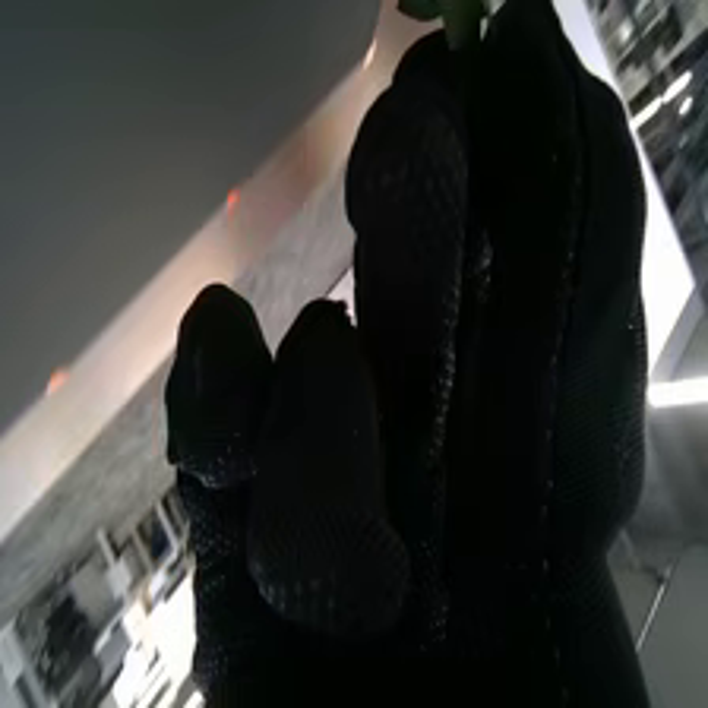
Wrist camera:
The spot at pixel (64, 349) — depth (centimeters)?
26.0
